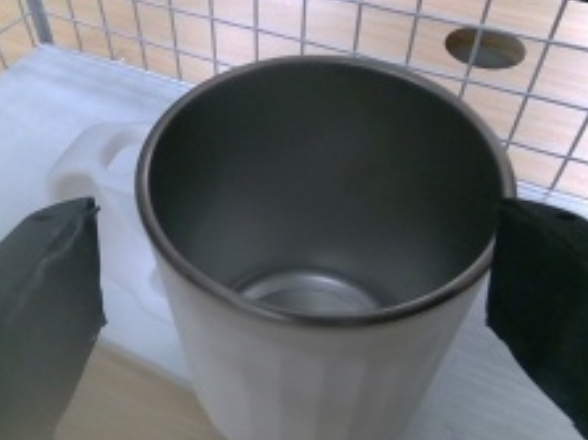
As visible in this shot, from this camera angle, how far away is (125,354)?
0.715 feet

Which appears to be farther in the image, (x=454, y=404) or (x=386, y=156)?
(x=454, y=404)

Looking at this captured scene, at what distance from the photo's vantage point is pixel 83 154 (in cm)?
26.9

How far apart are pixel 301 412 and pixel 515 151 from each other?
216mm

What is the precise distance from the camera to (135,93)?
0.317 m

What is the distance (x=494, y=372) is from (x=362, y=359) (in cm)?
11.1

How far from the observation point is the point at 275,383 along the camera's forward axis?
13.0 centimetres

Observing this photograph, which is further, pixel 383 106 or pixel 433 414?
pixel 433 414

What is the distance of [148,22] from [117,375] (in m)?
0.260

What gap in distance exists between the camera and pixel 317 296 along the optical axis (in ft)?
0.670

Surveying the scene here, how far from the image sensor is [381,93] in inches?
6.40

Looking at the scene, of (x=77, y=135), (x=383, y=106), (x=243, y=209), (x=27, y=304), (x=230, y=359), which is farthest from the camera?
(x=77, y=135)

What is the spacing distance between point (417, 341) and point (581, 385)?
42 millimetres

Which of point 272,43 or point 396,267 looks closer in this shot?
point 396,267

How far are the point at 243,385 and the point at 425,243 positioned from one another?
72mm

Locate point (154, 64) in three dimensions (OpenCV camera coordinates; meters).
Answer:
(-0.089, -0.099, 0.353)

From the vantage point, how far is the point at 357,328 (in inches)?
4.37

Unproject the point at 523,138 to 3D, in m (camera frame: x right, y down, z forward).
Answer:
(0.121, -0.044, 0.315)

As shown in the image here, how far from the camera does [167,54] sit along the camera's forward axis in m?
0.363

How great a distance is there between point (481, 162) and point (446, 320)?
2.21 inches

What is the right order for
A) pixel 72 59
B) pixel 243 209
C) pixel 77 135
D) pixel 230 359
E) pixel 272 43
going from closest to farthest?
pixel 230 359 < pixel 243 209 < pixel 77 135 < pixel 72 59 < pixel 272 43

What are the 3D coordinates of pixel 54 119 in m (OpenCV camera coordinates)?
(-0.131, -0.055, 0.300)

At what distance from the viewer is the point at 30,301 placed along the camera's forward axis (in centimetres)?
7.0
